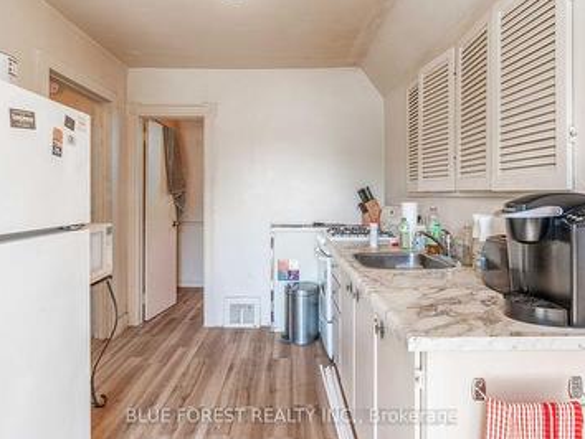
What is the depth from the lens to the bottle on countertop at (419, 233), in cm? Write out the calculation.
Edges: (418, 215), (418, 252)
True size parallel to the image plane ≈ 22.0 cm
Size in the image = 252 - 215 = 37 px
Focal length ≈ 380 px
Depth = focal length * true size / size in the image = 380 * 22.0 / 37 = 225.9 cm
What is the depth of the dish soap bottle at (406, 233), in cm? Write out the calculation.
Edges: (405, 218), (405, 249)
True size parallel to the image plane ≈ 18.8 cm
Size in the image = 249 - 218 = 31 px
Depth = focal length * true size / size in the image = 380 * 18.8 / 31 = 230.5 cm
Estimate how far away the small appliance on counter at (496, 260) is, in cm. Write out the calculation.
Edges: (494, 235), (499, 293)
True size parallel to the image plane ≈ 21.0 cm
Size in the image = sqrt((499 - 494)^2 + (293 - 235)^2) = 58 px
Depth = focal length * true size / size in the image = 380 * 21.0 / 58 = 137.6 cm
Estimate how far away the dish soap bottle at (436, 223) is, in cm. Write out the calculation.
Edges: (430, 208), (439, 243)
True size parallel to the image plane ≈ 20.7 cm
Size in the image = sqrt((439 - 430)^2 + (243 - 208)^2) = 36 px
Depth = focal length * true size / size in the image = 380 * 20.7 / 36 = 218.5 cm
